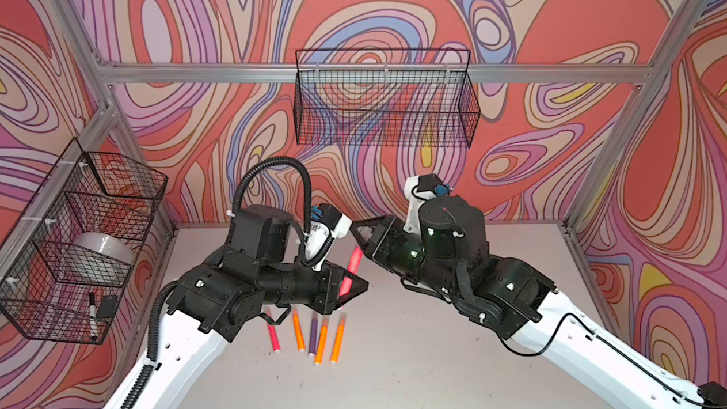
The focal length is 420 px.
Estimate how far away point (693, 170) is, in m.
0.84
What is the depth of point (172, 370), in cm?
42.2
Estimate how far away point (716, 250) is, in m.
0.78
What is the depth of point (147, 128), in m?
1.03
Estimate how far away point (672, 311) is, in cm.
88.2
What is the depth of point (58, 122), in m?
0.81
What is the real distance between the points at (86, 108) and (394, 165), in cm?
72.6
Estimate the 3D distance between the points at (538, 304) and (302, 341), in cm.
62.4
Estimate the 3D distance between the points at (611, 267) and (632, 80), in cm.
44.9
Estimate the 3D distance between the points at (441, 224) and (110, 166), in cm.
84.0
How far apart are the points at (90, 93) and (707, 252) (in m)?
1.30
